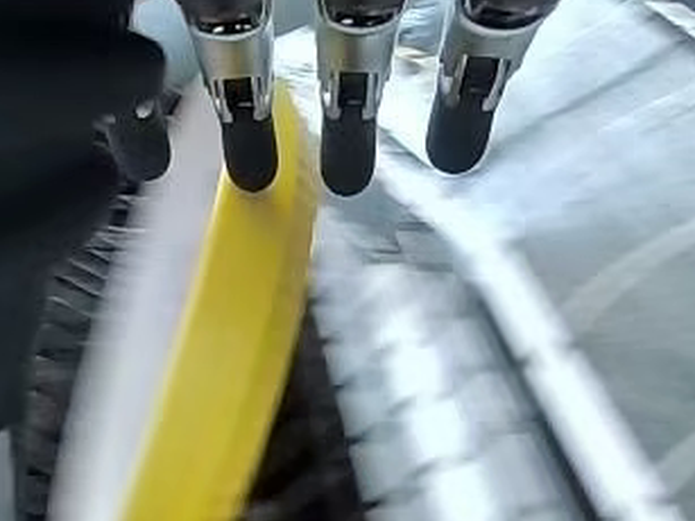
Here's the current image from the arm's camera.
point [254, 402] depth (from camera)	14.8 centimeters
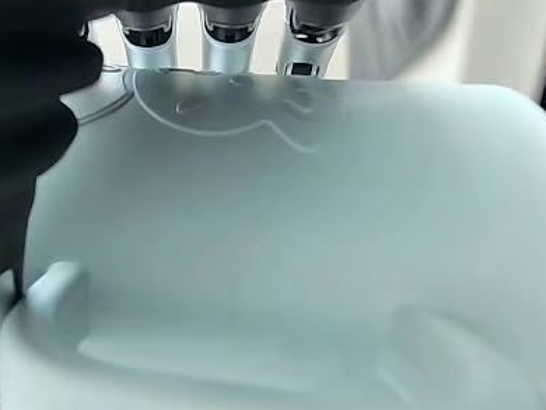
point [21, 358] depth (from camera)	6.5 centimeters
